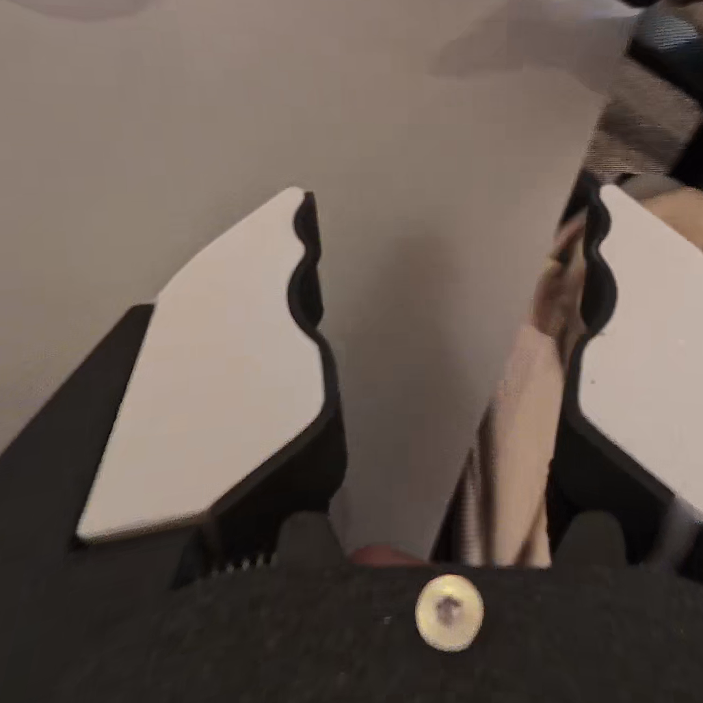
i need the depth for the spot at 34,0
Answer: 21.2cm
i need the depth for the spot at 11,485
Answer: 7.7cm
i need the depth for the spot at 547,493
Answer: 27.5cm
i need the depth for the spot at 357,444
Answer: 18.3cm
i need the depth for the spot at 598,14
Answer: 26.6cm
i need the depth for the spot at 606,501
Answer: 7.1cm
